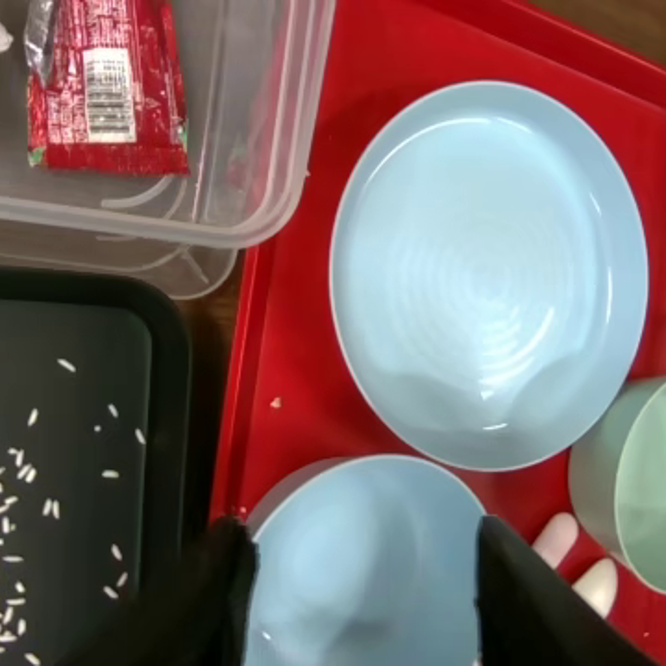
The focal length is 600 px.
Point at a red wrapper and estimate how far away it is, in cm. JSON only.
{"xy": [108, 117], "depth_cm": 22.0}
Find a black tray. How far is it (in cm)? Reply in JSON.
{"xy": [45, 315], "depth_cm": 22.5}
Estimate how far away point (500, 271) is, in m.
0.31
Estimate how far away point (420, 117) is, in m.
0.28
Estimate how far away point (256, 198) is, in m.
0.16
